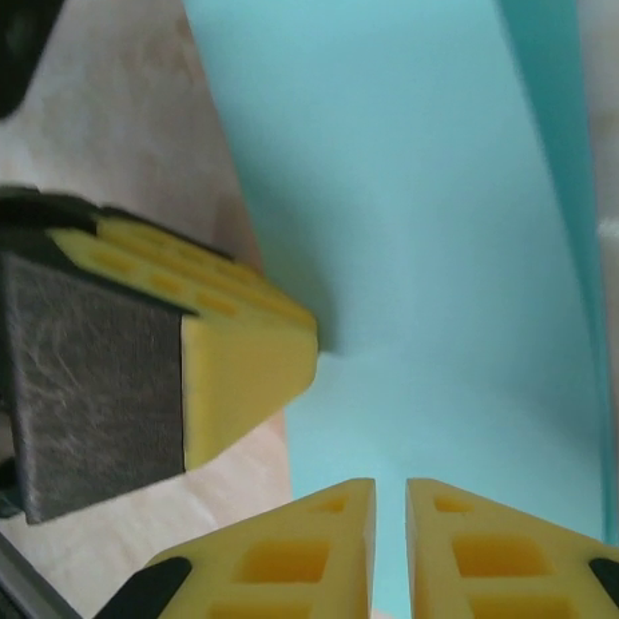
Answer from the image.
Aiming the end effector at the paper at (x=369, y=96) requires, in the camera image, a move up.
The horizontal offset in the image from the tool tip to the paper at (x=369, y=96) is 5 millimetres left.
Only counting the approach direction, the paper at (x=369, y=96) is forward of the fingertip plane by 66 millimetres.
